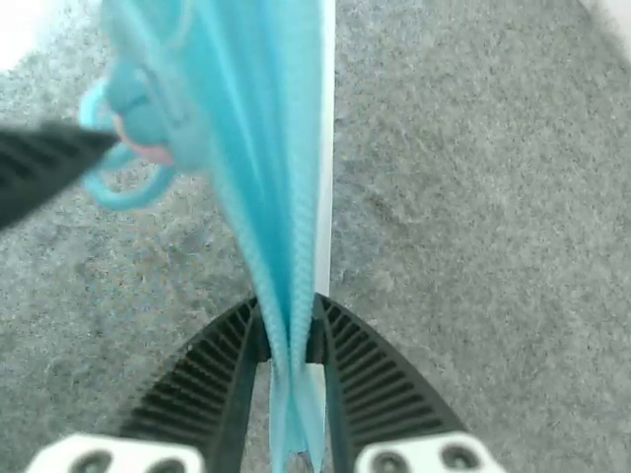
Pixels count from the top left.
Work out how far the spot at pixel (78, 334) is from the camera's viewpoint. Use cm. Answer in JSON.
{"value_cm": 22.2}
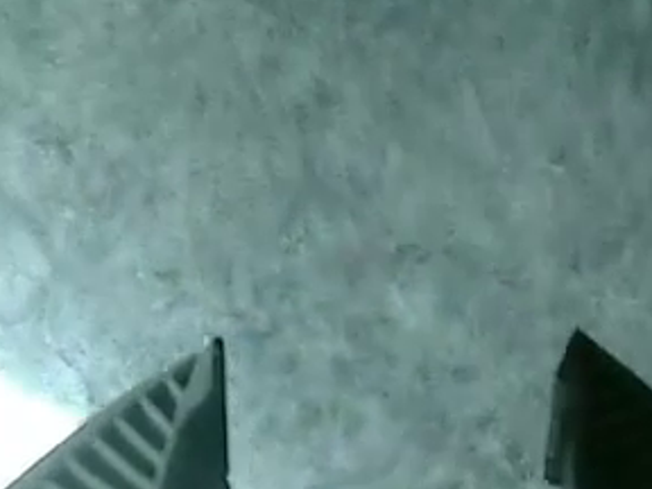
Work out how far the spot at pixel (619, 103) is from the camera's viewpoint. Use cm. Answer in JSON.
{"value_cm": 17.5}
